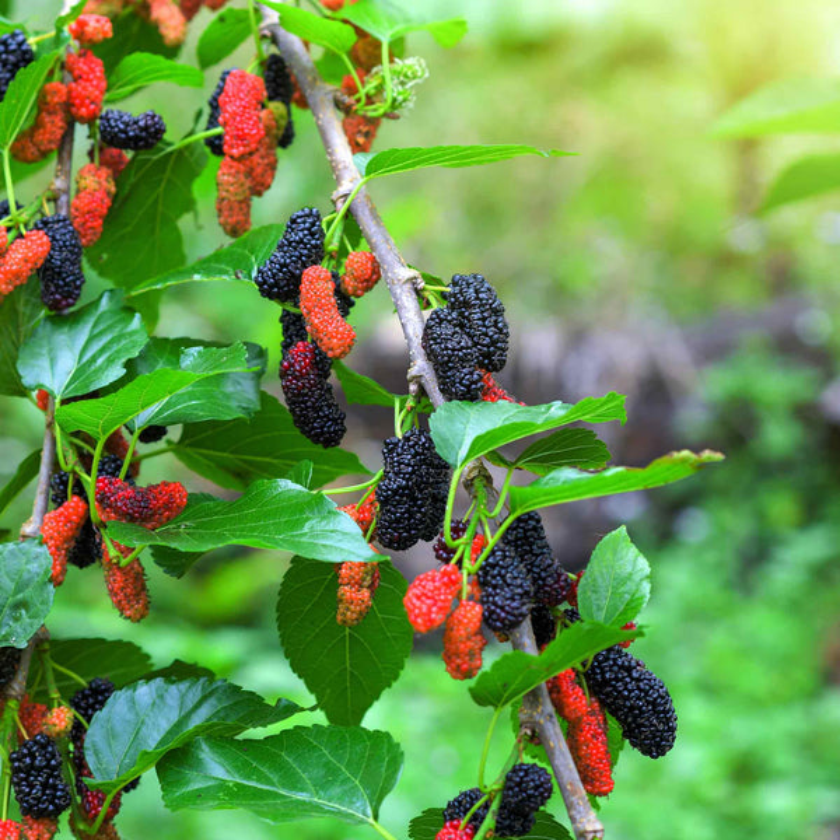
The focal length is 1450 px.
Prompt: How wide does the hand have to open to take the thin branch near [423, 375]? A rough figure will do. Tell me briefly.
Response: Something like 6 mm.

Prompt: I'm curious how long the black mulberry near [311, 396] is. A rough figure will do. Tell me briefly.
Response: 28 mm end to end.

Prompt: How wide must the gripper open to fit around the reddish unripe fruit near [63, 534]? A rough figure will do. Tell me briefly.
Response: roughly 9 mm

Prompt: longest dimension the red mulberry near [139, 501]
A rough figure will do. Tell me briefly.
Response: Around 23 mm, longest side.

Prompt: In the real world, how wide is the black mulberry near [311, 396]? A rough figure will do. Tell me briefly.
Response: My estimate is 12 mm.

